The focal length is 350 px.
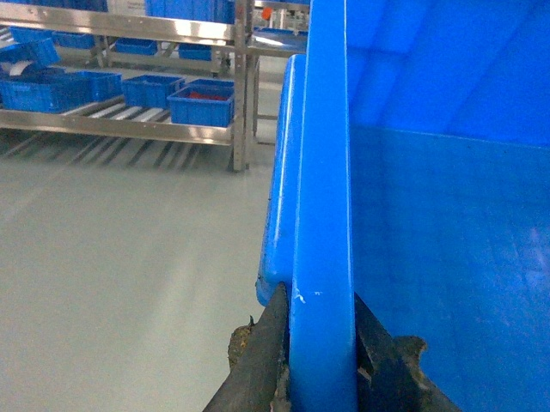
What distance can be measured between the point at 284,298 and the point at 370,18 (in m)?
0.21

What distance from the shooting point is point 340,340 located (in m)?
0.08

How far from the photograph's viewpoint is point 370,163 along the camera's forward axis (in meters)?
0.29

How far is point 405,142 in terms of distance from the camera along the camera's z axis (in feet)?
1.01

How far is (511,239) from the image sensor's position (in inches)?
11.24

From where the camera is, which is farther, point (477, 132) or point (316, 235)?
point (477, 132)

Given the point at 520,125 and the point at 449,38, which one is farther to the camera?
the point at 520,125

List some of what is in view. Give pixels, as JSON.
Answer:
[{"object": "steel shelf", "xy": [121, 124]}]

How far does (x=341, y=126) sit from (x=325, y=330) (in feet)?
0.20

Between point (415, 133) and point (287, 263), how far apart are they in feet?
0.88

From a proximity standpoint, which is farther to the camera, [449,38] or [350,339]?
[449,38]

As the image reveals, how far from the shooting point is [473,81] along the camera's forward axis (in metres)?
0.27

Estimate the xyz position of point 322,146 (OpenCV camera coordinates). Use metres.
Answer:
(0.011, -0.020, 0.104)

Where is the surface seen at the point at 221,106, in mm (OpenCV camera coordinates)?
(-329, -557, 1819)

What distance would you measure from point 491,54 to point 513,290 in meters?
0.18

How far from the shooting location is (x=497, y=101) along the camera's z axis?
0.946ft

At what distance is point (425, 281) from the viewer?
25.2 cm

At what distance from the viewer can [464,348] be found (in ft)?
0.78
